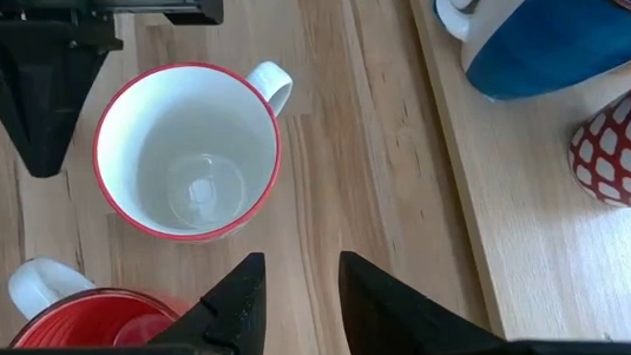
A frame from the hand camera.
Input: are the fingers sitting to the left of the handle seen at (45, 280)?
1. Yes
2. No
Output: 2. No
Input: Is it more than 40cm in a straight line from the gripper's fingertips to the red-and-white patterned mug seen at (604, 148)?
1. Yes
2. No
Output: 2. No
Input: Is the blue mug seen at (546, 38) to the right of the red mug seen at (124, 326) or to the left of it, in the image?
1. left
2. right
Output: 2. right
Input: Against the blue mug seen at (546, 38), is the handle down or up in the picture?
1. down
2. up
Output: 1. down
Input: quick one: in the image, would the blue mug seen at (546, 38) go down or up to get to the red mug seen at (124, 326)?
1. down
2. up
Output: 1. down
